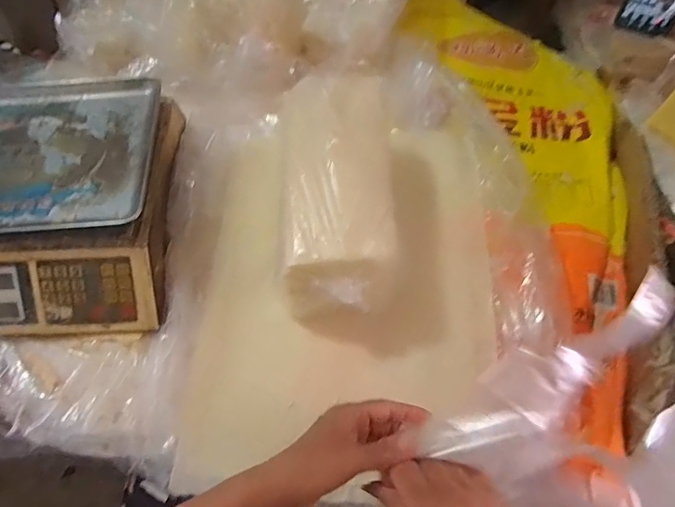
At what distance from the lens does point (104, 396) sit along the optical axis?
1.575 ft

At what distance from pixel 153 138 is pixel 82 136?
91 mm

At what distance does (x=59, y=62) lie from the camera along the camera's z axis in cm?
72.7

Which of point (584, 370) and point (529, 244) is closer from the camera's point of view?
point (584, 370)

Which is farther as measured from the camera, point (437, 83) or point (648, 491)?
point (437, 83)

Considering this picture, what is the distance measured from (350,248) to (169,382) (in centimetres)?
25.0

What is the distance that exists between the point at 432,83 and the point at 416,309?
341mm

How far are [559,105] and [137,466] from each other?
763 millimetres

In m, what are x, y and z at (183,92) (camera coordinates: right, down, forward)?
(-0.230, -0.236, 0.676)

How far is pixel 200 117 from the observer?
70.5 centimetres

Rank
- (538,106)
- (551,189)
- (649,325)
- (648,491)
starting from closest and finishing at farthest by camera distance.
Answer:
(649,325) < (648,491) < (551,189) < (538,106)

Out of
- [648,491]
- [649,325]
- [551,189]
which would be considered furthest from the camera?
[551,189]

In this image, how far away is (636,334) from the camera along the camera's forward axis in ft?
1.065

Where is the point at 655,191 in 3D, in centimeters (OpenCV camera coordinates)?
(35.5, -6.7, 53.0)

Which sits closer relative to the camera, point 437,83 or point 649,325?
point 649,325

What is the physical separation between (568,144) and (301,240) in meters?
0.455

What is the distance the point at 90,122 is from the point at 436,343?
19.97 inches

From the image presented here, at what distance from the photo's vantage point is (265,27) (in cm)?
68.5

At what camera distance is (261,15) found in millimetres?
671

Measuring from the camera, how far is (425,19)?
813 millimetres

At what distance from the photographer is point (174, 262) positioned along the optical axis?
0.540 m

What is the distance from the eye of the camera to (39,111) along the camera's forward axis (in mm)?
576

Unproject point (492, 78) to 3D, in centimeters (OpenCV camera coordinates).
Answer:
(24.1, -27.3, 74.4)
